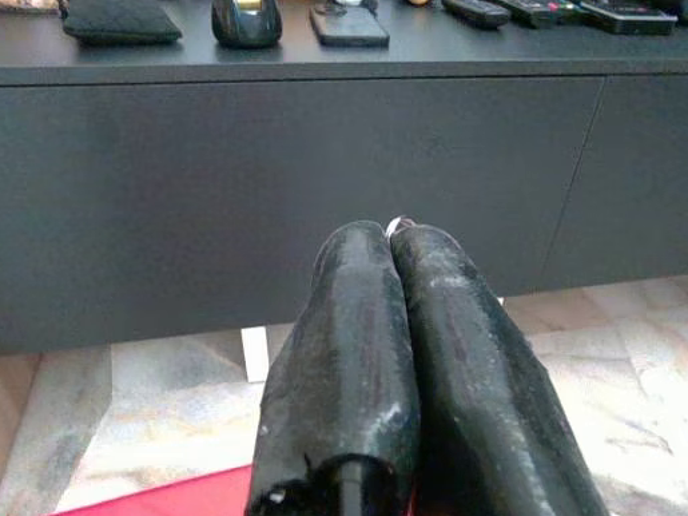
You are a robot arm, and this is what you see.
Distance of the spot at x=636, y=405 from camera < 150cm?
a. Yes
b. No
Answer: a. Yes
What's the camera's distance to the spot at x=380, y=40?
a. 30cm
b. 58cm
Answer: b. 58cm
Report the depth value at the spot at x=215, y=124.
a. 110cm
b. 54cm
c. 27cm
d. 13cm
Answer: b. 54cm
